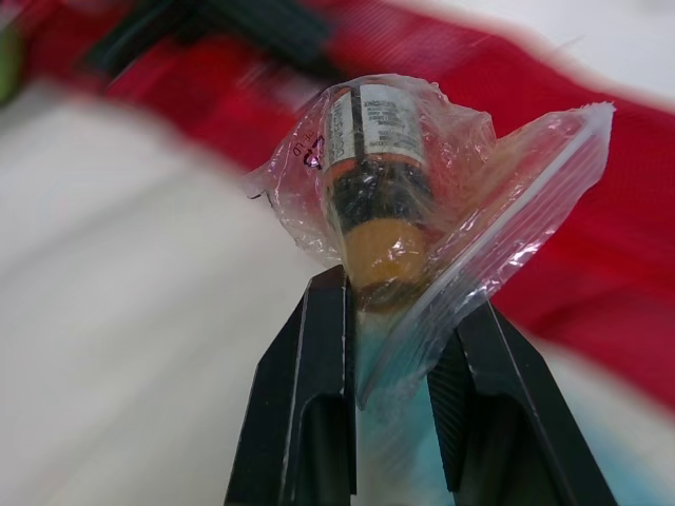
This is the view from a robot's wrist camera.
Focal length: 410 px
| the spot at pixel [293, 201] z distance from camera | 0.116 m |
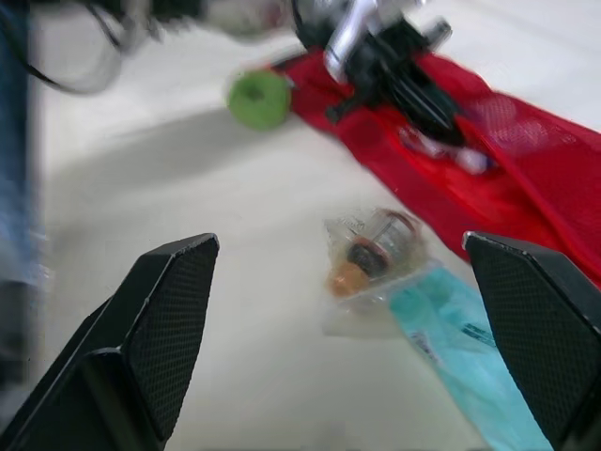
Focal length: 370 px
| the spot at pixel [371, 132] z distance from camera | 0.308 m |
